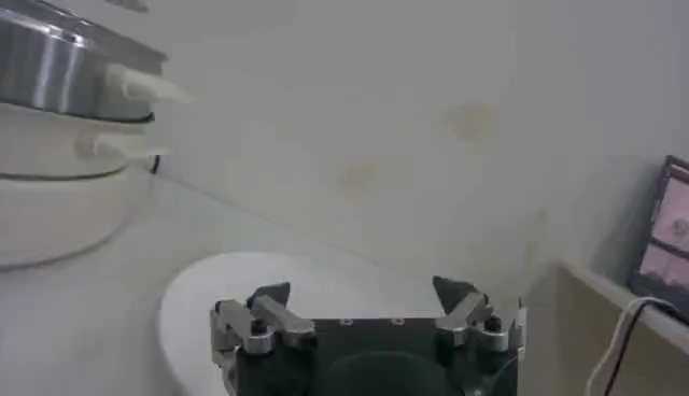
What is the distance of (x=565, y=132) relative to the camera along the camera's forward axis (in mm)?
643

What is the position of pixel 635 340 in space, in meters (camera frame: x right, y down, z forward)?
(0.395, 0.188, 0.474)

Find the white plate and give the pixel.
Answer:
(253,282)

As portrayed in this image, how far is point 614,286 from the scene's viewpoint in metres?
0.597

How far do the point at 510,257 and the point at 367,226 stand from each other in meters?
0.290

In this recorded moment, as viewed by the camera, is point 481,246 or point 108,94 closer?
point 108,94

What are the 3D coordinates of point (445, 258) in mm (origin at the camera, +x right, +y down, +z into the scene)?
(193, 109, 688)

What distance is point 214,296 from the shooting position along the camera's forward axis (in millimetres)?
362

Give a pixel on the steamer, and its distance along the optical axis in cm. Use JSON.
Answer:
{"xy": [48, 75], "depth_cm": 26.1}

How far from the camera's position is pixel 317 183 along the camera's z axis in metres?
0.662

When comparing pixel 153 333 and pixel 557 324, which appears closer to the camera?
pixel 153 333

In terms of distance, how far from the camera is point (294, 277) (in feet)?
1.527

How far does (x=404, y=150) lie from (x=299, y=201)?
0.218 meters

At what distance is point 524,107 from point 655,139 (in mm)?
257

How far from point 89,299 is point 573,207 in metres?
0.761

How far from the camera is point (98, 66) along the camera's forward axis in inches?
11.30

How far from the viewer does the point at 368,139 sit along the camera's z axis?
64.6cm

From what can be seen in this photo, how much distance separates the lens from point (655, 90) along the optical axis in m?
0.629
